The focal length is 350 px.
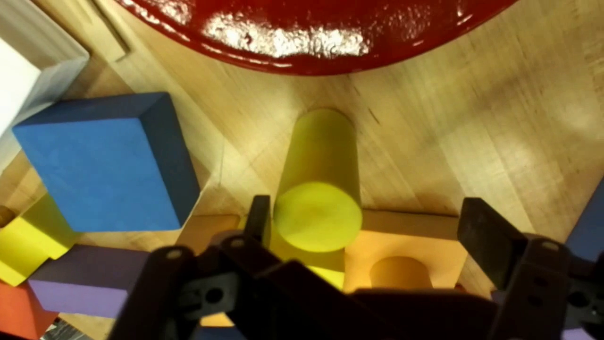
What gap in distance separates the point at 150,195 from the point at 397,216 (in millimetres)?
154

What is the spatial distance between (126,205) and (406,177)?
0.557ft

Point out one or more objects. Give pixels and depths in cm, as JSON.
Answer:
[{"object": "blue block", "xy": [108, 174], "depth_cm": 19.2}, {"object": "tan cylinder", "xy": [398, 274], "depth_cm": 21.4}, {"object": "yellow-green cylinder", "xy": [318, 217], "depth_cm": 14.4}, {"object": "tan block", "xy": [445, 250], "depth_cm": 21.5}, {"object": "red plate", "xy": [302, 51], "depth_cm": 15.9}]

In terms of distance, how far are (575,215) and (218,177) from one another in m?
0.23

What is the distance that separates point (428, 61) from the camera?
0.586 ft

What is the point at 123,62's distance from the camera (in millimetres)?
196

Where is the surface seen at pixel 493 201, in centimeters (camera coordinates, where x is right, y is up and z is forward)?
(12.2, -2.0, 22.2)

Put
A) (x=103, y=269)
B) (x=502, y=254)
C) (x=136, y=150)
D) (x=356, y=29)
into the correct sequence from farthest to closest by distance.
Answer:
(x=103, y=269) > (x=136, y=150) > (x=356, y=29) > (x=502, y=254)

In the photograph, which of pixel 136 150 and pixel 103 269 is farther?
pixel 103 269

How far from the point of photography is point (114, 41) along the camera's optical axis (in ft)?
0.60

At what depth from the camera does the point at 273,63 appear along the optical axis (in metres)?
0.16

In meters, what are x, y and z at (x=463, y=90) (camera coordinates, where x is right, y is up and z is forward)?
(0.086, 0.043, 0.185)

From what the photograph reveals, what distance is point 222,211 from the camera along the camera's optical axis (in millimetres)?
250

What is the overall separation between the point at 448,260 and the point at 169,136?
18.8cm

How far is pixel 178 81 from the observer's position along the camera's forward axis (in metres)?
0.20

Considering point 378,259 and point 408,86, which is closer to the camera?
point 408,86

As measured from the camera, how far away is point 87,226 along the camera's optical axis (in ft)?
0.71

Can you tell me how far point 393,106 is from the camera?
0.19 m
